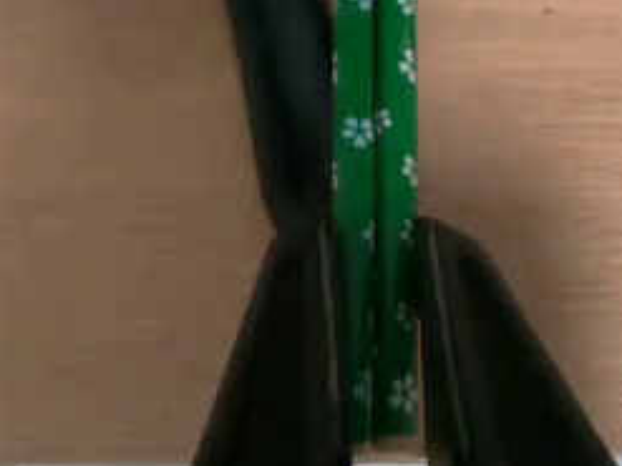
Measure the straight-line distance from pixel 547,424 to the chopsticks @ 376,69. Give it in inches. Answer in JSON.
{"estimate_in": 2.9}
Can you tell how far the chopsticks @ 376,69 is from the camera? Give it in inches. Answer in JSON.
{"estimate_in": 5.7}
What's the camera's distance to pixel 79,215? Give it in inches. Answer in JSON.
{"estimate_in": 5.8}
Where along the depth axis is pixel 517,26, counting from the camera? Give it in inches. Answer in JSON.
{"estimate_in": 6.2}
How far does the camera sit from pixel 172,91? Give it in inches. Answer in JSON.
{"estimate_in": 6.0}
